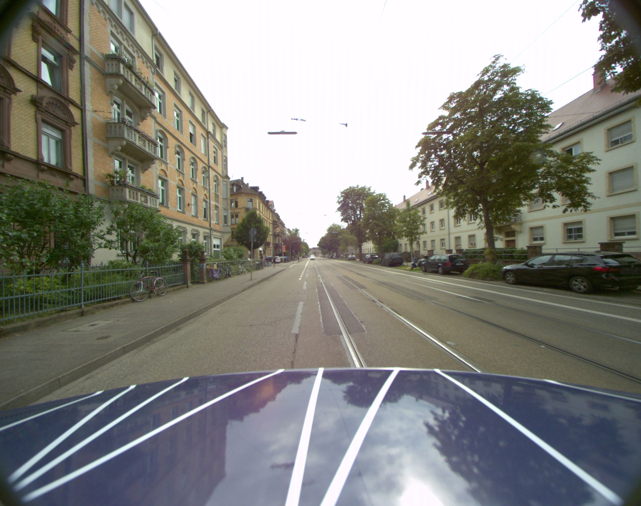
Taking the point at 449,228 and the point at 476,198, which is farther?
the point at 449,228

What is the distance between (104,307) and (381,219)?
30.3 metres

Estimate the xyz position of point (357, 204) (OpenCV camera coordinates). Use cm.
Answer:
(633, -910, 4001)

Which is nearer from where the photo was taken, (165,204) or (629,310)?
(629,310)

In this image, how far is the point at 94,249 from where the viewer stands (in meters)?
7.56

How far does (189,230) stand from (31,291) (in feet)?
56.1

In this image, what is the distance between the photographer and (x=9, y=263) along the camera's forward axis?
4.58 metres

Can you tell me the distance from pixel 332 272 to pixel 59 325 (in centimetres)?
1841

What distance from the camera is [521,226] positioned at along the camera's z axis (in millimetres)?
21333

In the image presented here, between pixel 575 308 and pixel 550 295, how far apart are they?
260 centimetres

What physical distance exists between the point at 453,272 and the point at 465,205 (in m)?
4.73

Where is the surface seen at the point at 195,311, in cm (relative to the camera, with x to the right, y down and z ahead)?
(-396, 174, 705)

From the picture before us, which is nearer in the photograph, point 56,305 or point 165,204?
point 56,305

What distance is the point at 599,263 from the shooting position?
24.6ft

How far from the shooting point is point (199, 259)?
1226 centimetres

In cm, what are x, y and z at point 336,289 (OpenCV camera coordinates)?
(75, 171, 1121)

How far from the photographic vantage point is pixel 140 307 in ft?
24.9

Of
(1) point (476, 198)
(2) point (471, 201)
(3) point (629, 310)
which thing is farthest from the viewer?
(1) point (476, 198)

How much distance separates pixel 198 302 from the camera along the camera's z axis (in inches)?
327

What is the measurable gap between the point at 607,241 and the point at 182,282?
2643 centimetres

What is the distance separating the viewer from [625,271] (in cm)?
716

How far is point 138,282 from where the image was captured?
789 centimetres

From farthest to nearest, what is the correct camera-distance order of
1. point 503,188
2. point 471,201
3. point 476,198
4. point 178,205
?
point 178,205 → point 476,198 → point 471,201 → point 503,188
